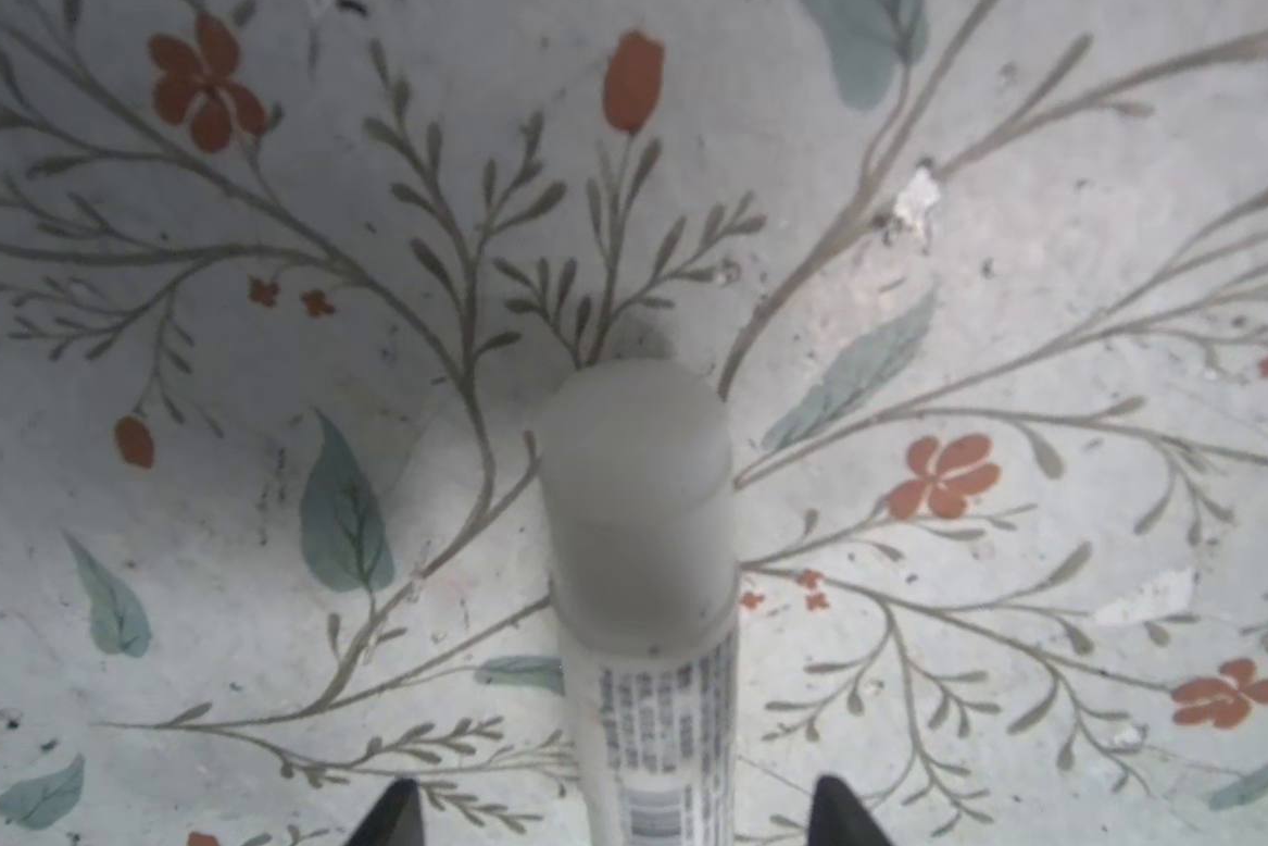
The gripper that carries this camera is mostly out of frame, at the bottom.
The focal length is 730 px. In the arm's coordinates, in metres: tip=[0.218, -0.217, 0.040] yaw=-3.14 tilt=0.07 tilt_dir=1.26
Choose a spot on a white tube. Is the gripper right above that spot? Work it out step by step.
White tube: pixel (642, 611)
Spot straight below the gripper: (607, 767)
Error right in the image ≈ 0.005 m
Error up in the image ≈ 0.029 m
Image right, in the arm's axes = (cos(yaw), sin(yaw)) = (cos(-3.14), sin(-3.14)) = (-1.000, -0.002)
Image up, in the arm's axes = (-sin(yaw), cos(yaw)) = (0.002, -1.000)
Move = error right × image right + error up × image up = 0.005 × (-1.000, -0.002) + 0.029 × (0.002, -1.000) = (-0.005, -0.029) m
Target = tip + move = (0.218, -0.217) + (-0.005, -0.029) = (0.213, -0.246) m
Length of the move = √((-0.005)² + (-0.029)²) = 0.029 m
Lined up (within 0.02 m)? 0.029 ≥ 0.02, so no
